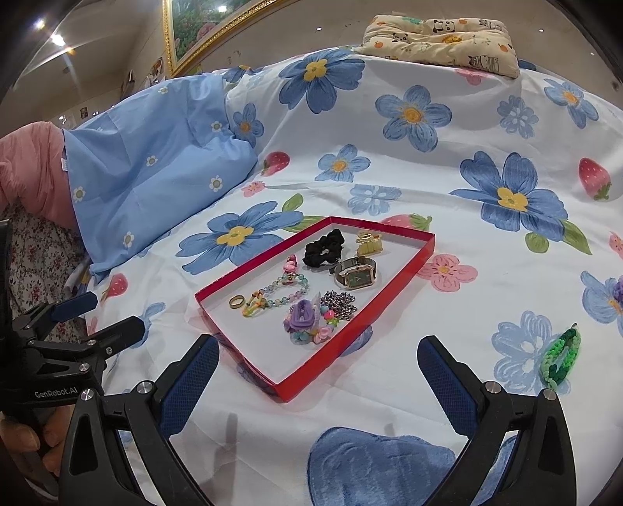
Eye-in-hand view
Distance, the surface at (362, 242) to the red tray at (299, 386)? Report lengths in millimeters. A rough figure will do.
Answer:
Roughly 231 millimetres
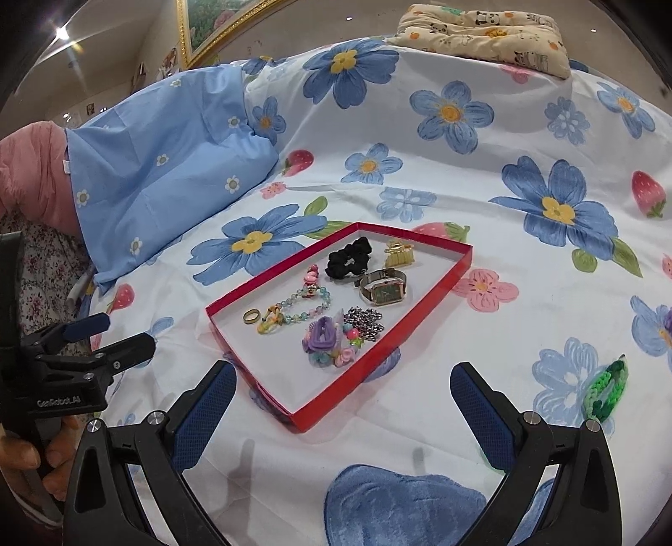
Distance, the surface at (481, 468) to the surface at (410, 119)? Report lengths in millimeters. A rough figure will do.
Answer:
Roughly 601 millimetres
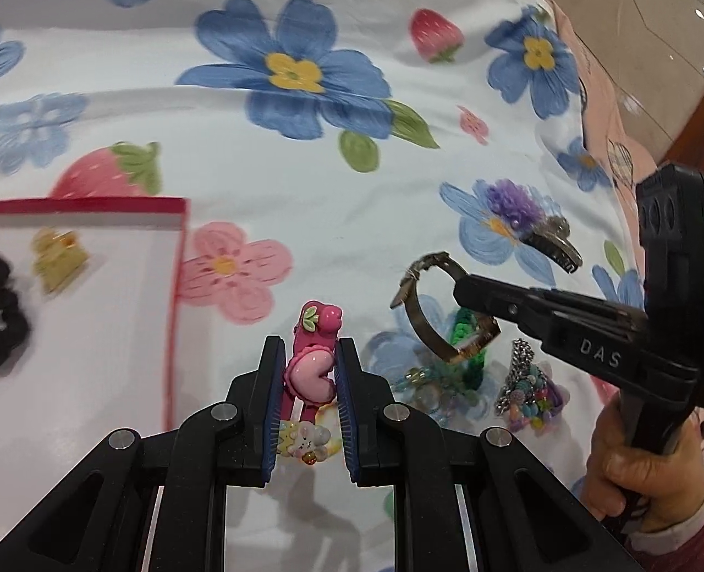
Distance, the red-rimmed white tray at (127, 322) to the pink heart hair clip at (308, 378)? Report lengths in millimeters. A rough figure will do.
Answer:
Roughly 138 millimetres
